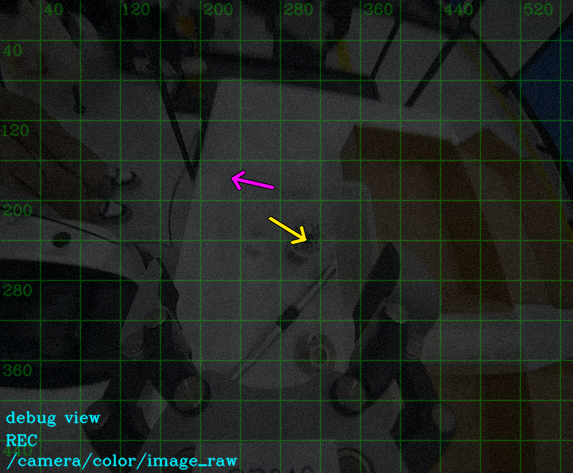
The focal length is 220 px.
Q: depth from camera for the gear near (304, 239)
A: Approx. 30.5cm
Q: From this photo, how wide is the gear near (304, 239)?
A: Approx. 4.7cm
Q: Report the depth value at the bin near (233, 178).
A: Approx. 30.8cm
